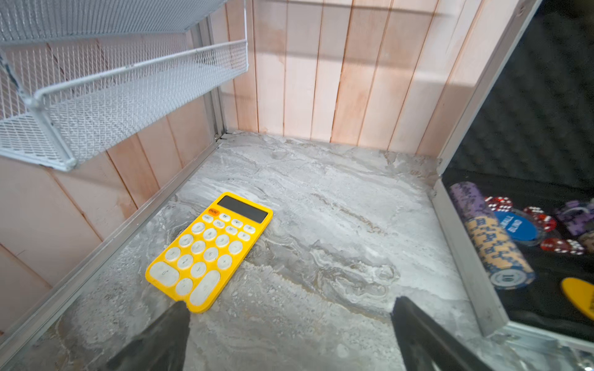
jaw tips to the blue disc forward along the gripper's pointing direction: 15 centimetres.
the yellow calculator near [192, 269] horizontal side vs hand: Left.
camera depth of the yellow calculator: 22 centimetres.
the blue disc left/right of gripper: Right.
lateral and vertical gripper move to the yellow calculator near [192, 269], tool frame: Left: 11 centimetres, then down: 8 centimetres.
